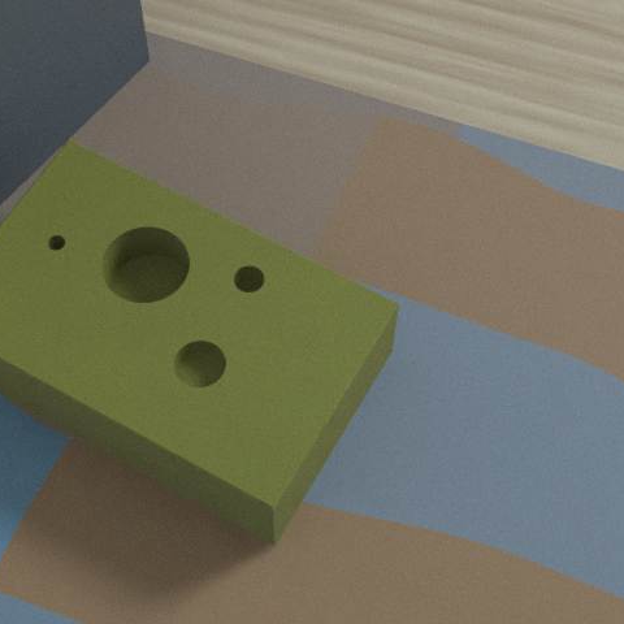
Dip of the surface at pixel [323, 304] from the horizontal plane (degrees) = 0 deg
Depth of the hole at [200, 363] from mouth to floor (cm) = 0.6 centimetres
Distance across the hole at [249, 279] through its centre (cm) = 0.7 centimetres
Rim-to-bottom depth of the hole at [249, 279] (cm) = 0.6 centimetres
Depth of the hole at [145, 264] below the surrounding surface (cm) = 1.3 centimetres
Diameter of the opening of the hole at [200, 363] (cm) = 1.2 centimetres
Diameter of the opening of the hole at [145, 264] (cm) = 2.0 centimetres
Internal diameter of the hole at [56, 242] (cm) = 0.4 centimetres
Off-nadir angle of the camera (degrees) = 28 deg
